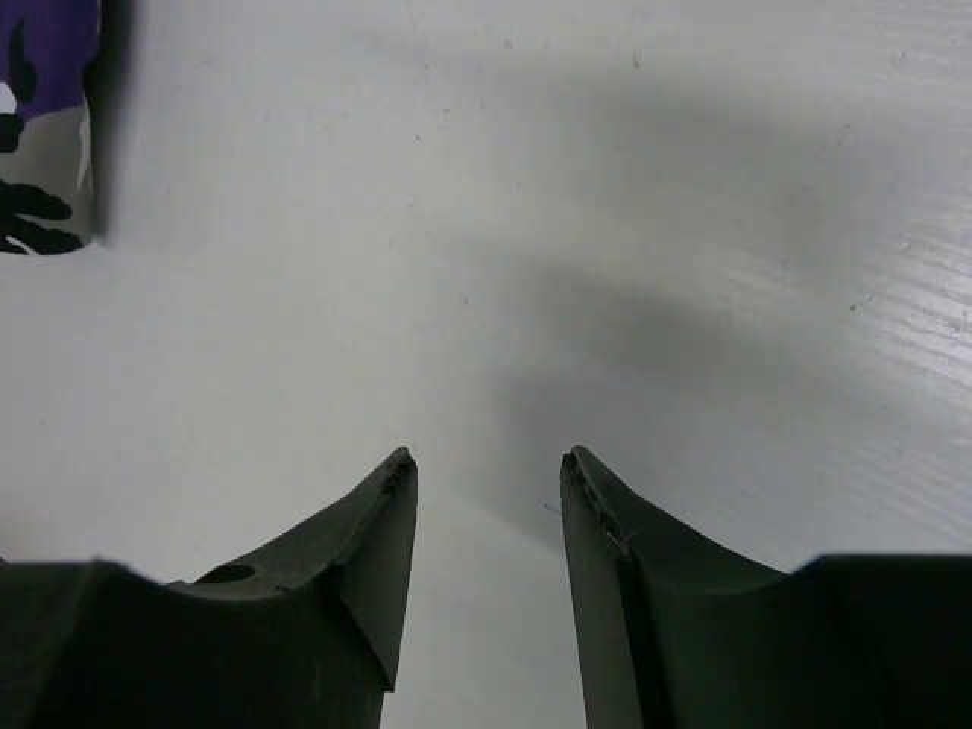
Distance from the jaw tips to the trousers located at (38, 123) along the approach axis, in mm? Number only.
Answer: 180
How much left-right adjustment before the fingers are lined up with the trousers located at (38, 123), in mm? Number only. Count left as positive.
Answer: 204
